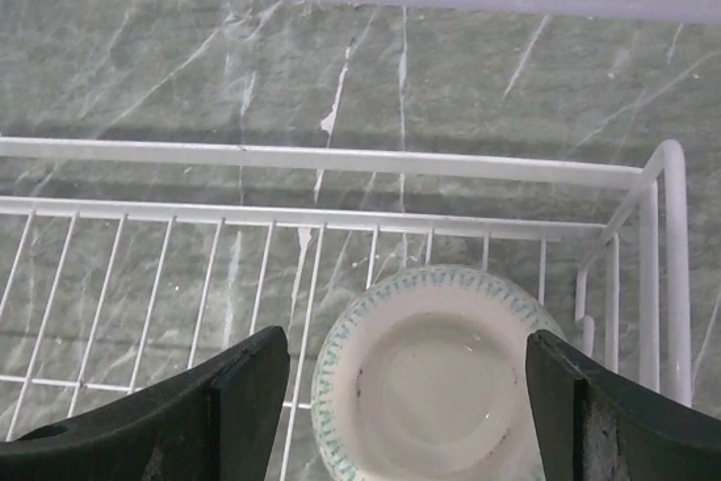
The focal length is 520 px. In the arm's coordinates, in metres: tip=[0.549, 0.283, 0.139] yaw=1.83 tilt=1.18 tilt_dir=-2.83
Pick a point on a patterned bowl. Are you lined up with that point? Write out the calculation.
Patterned bowl: at (423, 419)
Going straight down, the gripper lands at: (422, 346)
Gap right in the image ≈ 0.001 m
Gap up in the image ≈ -0.023 m
Image right, in the arm's axes = (cos(yaw), sin(yaw)) = (cos(1.83), sin(1.83)) = (-0.256, 0.967)
Image up, in the arm's axes = (-sin(yaw), cos(yaw)) = (-0.967, -0.256)
Move = gap right × image right + gap up × image up = 0.001 × (-0.256, 0.967) + (-0.023) × (-0.967, -0.256) = (0.022, 0.007) m
New position = tip + move = (0.549, 0.283) + (0.022, 0.007) = (0.571, 0.290) m
Distance to move = √(0.022² + 0.007²) = 0.023 m
Lined up (within 0.02 m)? 0.023 ≥ 0.02, so no
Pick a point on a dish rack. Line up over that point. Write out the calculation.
Dish rack: at (636, 183)
Going straight down, the gripper lands at: (422, 346)
Gap right in the image ≈ 0.074 m
Gap up in the image ≈ 0.057 m
Image right, in the arm's axes = (cos(yaw), sin(yaw)) = (cos(1.83), sin(1.83)) = (-0.256, 0.967)
Image up, in the arm's axes = (-sin(yaw), cos(yaw)) = (-0.967, -0.256)
Move = gap right × image right + gap up × image up = 0.074 × (-0.256, 0.967) + 0.057 × (-0.967, -0.256) = (-0.074, 0.057) m
New position = tip + move = (0.549, 0.283) + (-0.074, 0.057) = (0.475, 0.340) m
Distance to move = √((-0.074)² + 0.057²) = 0.093 m
Lined up to begin with (within 0.02 m)? 0.093 ≥ 0.02, so no
